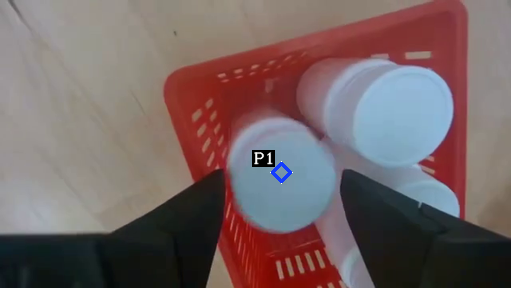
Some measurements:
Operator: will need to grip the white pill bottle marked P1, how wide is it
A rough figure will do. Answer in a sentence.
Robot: The real-world width of the white pill bottle marked P1 is close to 4cm.
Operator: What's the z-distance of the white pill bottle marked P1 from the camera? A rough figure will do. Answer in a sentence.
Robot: The picture puts the white pill bottle marked P1 at a depth of 9cm.
